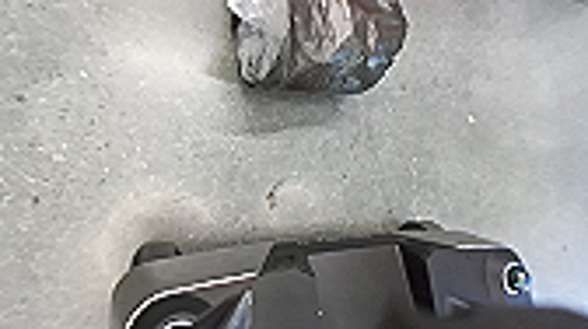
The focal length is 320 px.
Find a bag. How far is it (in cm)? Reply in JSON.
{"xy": [323, 43], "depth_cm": 55.4}
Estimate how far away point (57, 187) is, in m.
0.56
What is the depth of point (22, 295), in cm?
53.7
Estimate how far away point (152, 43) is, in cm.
64.4
